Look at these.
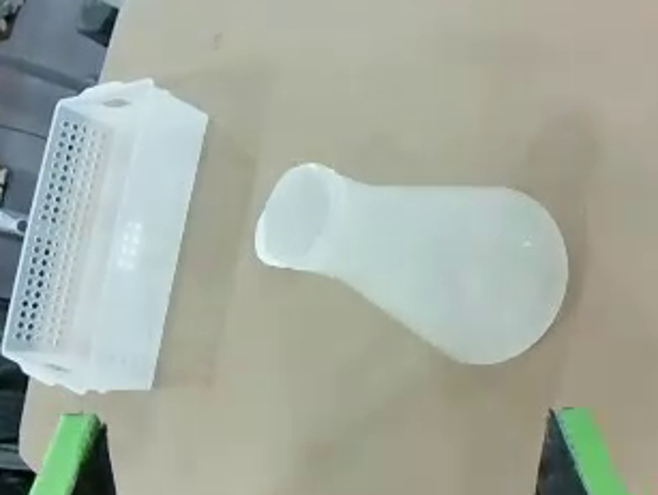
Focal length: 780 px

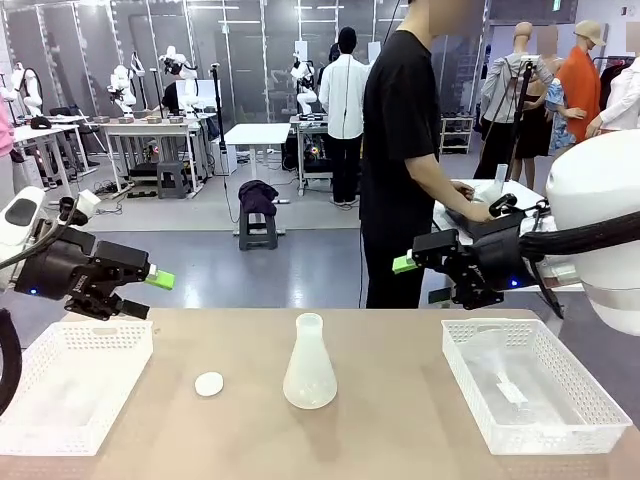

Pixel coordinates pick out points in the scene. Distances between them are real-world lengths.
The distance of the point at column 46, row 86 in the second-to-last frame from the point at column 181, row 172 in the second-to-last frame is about 116 inches.
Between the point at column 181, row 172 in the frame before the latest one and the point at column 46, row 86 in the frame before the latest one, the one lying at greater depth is the point at column 46, row 86 in the frame before the latest one.
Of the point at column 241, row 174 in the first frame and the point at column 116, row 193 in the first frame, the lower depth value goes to the point at column 241, row 174 in the first frame.
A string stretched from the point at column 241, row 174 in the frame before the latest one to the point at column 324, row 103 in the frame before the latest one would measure 4 inches.
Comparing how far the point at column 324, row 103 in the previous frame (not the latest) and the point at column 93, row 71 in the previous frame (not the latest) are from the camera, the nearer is the point at column 324, row 103 in the previous frame (not the latest).
